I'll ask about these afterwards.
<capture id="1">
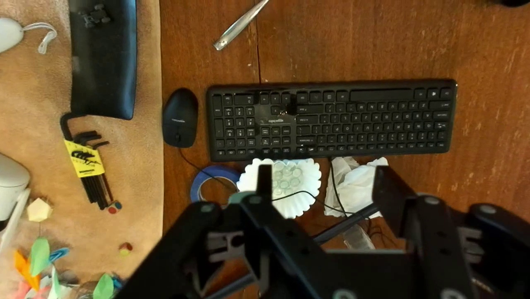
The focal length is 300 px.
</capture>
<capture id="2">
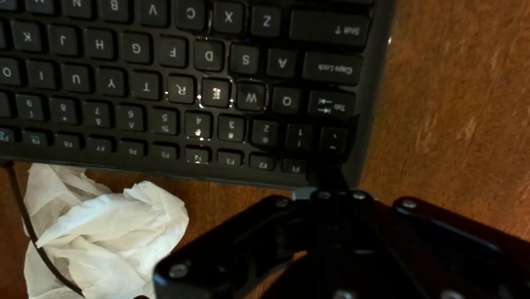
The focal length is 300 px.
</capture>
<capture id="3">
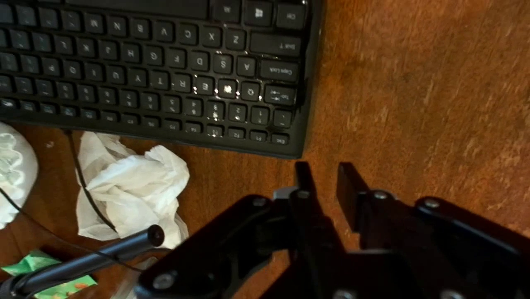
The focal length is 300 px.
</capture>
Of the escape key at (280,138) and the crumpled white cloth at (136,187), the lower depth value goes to the escape key.
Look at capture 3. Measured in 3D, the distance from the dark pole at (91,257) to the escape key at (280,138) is 0.23 m.
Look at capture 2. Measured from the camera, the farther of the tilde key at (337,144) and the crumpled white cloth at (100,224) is the crumpled white cloth.
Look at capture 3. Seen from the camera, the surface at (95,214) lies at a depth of 0.33 m.
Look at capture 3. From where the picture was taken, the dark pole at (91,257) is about 0.31 m away.
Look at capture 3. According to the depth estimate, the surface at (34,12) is 0.24 m from the camera.
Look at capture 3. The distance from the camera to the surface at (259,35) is 0.23 m.
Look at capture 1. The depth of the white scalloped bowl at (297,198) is 0.57 m.
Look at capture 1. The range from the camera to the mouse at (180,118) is 0.53 m.
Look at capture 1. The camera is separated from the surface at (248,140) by 0.55 m.
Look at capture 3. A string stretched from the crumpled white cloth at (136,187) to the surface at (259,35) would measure 0.19 m.
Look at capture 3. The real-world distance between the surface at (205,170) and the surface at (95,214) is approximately 0.14 m.
